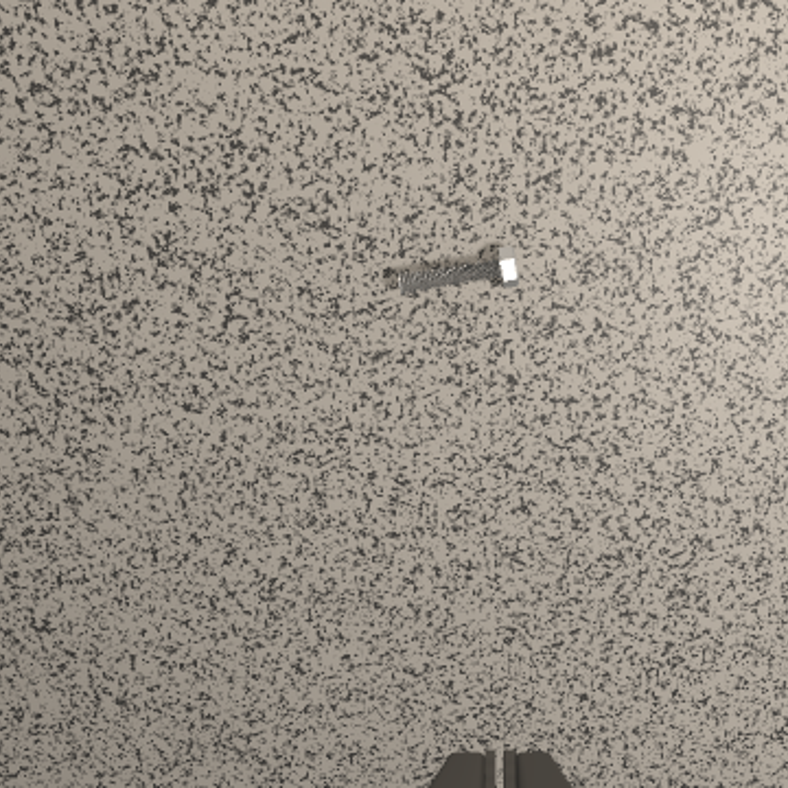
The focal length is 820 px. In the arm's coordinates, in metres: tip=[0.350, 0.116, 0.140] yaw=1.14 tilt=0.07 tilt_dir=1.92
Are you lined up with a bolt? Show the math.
Bolt: at (465, 274)
Going straight down, the gripper lands at: (473, 376)
Offset right in the image ~ -0.003 m
Offset up in the image ~ 0.040 m
Image right, in the arm's axes = (cos(yaw), sin(yaw)) = (cos(1.14), sin(1.14)) = (0.418, 0.909)
Image up, in the arm's axes = (-sin(yaw), cos(yaw)) = (-0.909, 0.418)
Move = offset right * image right + offset up * image up = -0.003 * (0.418, 0.909) + 0.040 * (-0.909, 0.418) = (-0.038, 0.014) m
Goal = tip + move = (0.350, 0.116) + (-0.038, 0.014) = (0.312, 0.130) m
Distance to move = sqrt((-0.038)**2 + 0.014**2) = 0.040 m
Lined up (within 0.02 m)? 0.040 >= 0.02, so no
